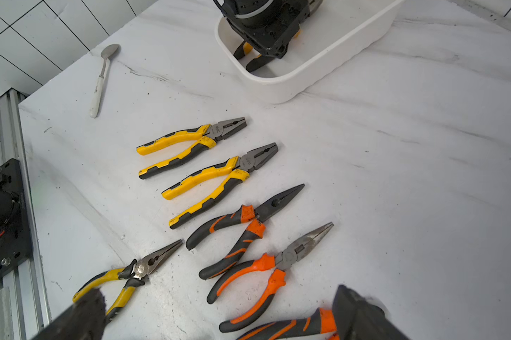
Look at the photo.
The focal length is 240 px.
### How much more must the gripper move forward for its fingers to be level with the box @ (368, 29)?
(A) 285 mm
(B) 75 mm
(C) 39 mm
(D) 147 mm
(A) 285 mm

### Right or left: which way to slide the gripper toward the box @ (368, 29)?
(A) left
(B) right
(B) right

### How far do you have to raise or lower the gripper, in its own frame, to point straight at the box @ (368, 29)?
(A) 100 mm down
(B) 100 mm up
(B) 100 mm up

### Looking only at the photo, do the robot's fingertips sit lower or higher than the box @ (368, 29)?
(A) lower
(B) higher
(A) lower

